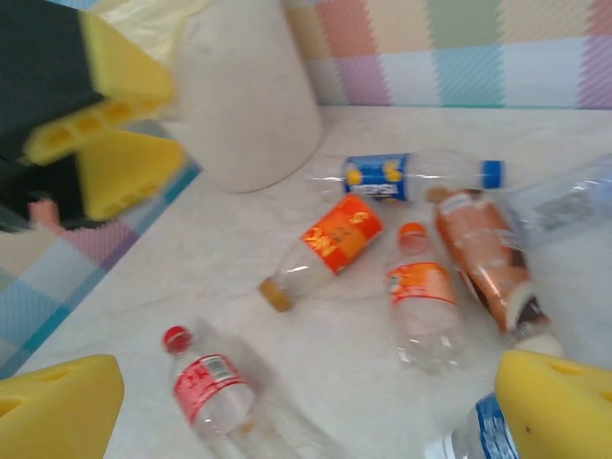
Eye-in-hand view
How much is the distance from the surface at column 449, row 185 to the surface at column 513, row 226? 10.2 centimetres
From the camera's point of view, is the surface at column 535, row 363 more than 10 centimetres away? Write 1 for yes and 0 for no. 0
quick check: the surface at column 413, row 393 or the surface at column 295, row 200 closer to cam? the surface at column 413, row 393
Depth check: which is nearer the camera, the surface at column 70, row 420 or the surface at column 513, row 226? the surface at column 70, row 420
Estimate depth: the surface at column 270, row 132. 53.8 centimetres
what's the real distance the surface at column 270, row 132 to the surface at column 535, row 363 49.8 centimetres
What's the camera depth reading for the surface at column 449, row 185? 42.1 centimetres
